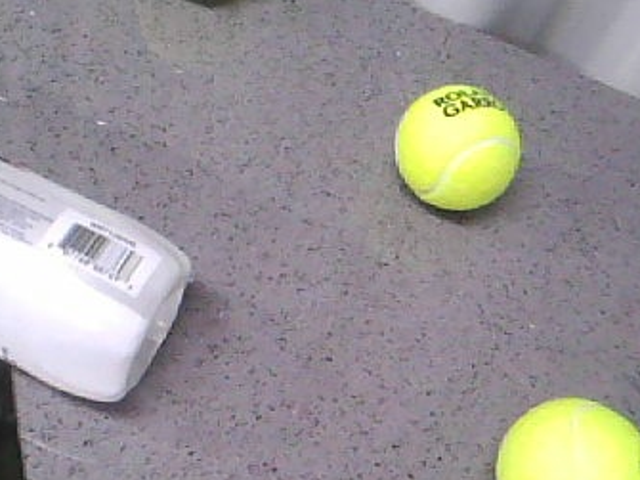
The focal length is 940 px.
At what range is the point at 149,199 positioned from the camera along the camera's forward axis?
1.597ft

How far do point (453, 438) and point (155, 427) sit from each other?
0.455ft

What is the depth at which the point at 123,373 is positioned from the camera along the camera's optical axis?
1.260 ft

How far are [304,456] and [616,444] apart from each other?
5.23 inches

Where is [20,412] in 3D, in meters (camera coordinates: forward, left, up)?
(0.410, 0.128, -0.073)

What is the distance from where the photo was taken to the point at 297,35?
22.95 inches

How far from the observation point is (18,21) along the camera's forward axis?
1.752ft

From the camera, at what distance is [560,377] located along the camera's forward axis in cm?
48.7

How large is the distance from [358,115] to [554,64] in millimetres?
161

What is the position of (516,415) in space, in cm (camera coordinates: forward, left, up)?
(46.8, -9.6, -8.5)

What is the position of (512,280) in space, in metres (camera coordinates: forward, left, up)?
(0.515, -0.105, -0.021)

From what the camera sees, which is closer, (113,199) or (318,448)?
(318,448)

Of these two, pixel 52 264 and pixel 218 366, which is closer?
pixel 52 264

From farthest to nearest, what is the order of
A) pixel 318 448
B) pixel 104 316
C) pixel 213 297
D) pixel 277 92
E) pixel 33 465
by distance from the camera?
1. pixel 277 92
2. pixel 213 297
3. pixel 318 448
4. pixel 33 465
5. pixel 104 316

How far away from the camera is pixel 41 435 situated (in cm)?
40.7

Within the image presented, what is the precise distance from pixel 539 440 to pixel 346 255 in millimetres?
143

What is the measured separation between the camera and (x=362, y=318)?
47.7cm

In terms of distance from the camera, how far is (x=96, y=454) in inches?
16.04

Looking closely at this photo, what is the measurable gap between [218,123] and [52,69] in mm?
97

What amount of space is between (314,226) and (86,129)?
0.13m

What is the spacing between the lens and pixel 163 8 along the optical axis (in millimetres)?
569

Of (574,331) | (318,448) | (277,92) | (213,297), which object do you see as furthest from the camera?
(277,92)

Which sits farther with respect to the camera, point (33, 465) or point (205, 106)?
point (205, 106)
